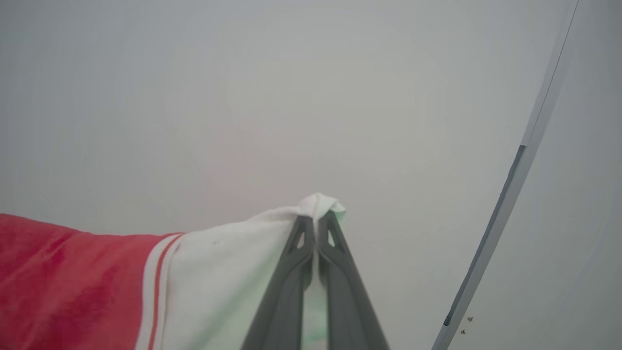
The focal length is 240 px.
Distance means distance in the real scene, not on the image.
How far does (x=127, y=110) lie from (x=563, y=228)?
0.826m

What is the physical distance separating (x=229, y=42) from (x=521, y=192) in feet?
1.860

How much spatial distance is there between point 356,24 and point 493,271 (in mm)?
529

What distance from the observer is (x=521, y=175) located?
15.36 inches

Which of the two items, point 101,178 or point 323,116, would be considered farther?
point 101,178

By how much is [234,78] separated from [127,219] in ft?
1.251

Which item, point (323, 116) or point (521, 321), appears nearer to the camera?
point (323, 116)

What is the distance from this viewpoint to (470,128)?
37.0 centimetres

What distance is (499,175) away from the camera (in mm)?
377

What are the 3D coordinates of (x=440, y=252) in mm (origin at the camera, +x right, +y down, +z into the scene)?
(226, 138, 418)

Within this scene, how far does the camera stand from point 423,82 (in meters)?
0.368

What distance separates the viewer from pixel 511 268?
463mm

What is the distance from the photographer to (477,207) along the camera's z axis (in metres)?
0.393

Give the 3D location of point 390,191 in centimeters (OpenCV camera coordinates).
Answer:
(13.5, 2.9, 40.7)

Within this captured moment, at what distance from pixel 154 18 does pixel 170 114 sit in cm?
15.6

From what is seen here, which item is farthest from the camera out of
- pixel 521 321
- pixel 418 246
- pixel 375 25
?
pixel 521 321

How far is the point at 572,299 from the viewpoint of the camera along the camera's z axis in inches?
17.95

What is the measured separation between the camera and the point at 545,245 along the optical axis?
43.7 centimetres

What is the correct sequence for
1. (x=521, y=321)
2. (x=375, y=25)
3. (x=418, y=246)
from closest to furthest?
(x=375, y=25) < (x=418, y=246) < (x=521, y=321)

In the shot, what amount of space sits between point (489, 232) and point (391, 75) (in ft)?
1.115

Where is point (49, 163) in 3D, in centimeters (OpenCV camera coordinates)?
(-52.4, -2.1, 45.3)

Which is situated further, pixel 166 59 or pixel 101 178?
pixel 101 178

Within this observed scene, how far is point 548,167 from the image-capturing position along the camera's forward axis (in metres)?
0.395
